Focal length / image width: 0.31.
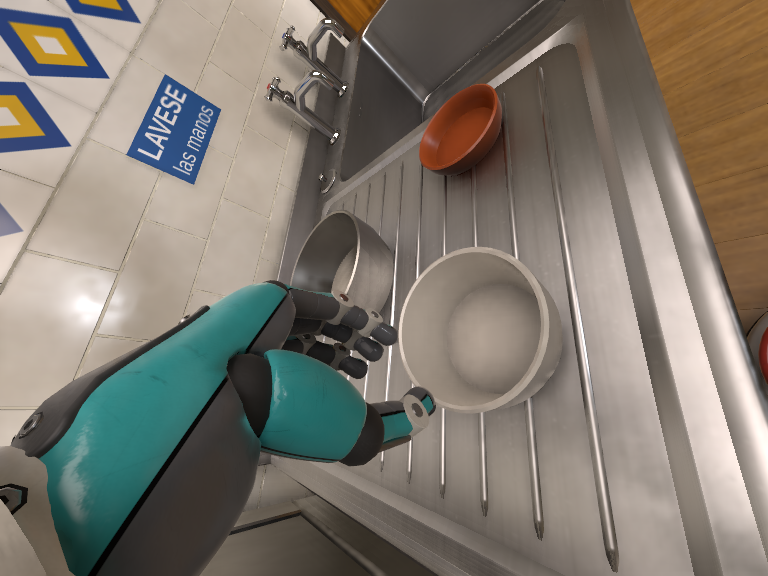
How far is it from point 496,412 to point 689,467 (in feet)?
0.402

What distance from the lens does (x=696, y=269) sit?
18.5cm

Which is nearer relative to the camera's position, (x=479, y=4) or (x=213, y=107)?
(x=213, y=107)

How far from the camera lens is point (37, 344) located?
368 millimetres

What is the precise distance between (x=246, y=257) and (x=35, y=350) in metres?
0.313

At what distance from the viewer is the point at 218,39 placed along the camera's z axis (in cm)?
62.2

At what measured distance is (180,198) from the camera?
0.513m

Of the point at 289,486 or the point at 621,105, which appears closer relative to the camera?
the point at 621,105

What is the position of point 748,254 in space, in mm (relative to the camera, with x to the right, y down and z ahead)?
(997, -92, 746)

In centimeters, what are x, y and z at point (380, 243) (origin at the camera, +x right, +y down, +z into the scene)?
(-0.5, -6.6, 40.5)

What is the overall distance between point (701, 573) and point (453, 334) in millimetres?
214

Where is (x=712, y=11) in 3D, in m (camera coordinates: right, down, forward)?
(1.146, -0.965, 0.952)

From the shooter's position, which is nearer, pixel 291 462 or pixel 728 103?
pixel 291 462

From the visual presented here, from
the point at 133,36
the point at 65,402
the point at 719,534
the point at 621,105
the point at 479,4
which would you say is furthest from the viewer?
the point at 479,4

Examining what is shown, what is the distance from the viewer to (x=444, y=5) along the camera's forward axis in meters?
0.750

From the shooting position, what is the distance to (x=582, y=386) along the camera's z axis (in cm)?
21.6

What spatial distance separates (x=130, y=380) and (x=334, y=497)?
1.408 feet

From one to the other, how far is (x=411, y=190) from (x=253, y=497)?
62.4 cm

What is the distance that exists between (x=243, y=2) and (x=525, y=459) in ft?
3.552

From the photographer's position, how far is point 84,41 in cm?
45.7

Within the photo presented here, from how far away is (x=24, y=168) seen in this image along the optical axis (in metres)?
0.386

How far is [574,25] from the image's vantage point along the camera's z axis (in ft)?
1.005

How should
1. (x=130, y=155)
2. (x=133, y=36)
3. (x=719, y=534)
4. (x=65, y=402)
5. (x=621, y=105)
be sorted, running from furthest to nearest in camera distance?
(x=133, y=36), (x=130, y=155), (x=621, y=105), (x=719, y=534), (x=65, y=402)
